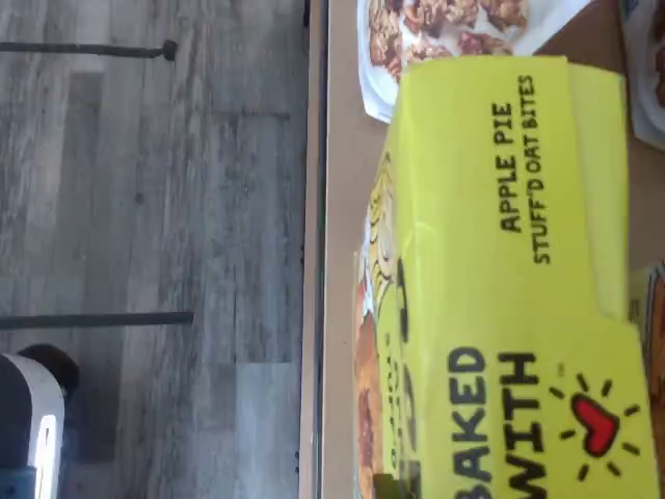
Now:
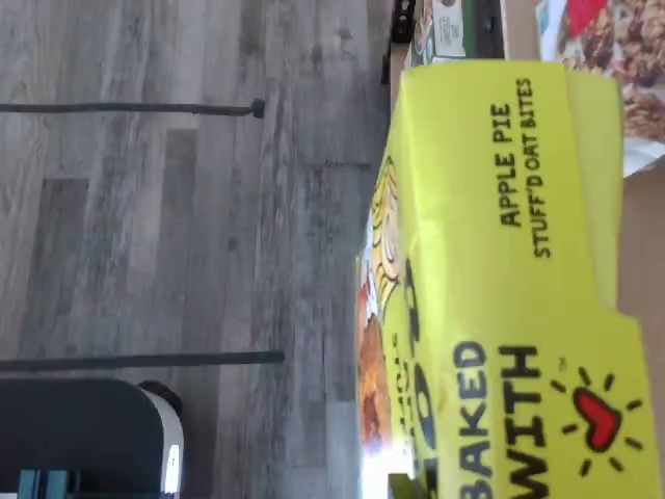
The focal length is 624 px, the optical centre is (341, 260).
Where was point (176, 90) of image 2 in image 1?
[80, 30]
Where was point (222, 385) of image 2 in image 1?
[127, 346]
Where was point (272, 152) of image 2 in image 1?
[184, 98]
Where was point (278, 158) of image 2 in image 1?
[191, 105]
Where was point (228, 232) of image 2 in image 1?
[134, 185]
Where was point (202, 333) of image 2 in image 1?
[105, 292]
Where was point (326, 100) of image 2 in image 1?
[244, 43]
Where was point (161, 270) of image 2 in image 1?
[62, 226]
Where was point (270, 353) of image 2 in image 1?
[178, 314]
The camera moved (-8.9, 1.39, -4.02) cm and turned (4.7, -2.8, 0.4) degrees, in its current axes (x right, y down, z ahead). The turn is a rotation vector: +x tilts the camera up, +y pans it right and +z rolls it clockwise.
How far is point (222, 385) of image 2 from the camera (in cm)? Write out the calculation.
Match in image 1: (127, 346)
Lens distortion: small
Corrected for the turn = (127, 346) rotated by (-4.7, 2.8, -0.4) degrees = (158, 399)
Disparity in x = 158 - 222 = -64 px
Pixels from centre = 158 - 341 = -183 px
Depth = (focal length · move right - pixels from centre · move ahead) / disparity = (624 · (-8.9) - (-183) · (-4.02)) / (-64) = (-5553.6 - 735.66) / (-64) = -6289.26 / (-64) = 98.3 cm
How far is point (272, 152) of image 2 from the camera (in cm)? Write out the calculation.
Match in image 1: (184, 98)
Lens distortion: small
Corrected for the turn = (184, 98) rotated by (-4.7, 2.8, -0.4) degrees = (218, 154)
Disparity in x = 218 - 272 = -54 px
Pixels from centre = 218 - 341 = -123 px
Depth = (focal length · move right - pixels from centre · move ahead) / disparity = (624 · (-8.9) - (-123) · (-4.02)) / (-54) = (-5553.6 - 494.46) / (-54) = -6048.06 / (-54) = 112.0 cm
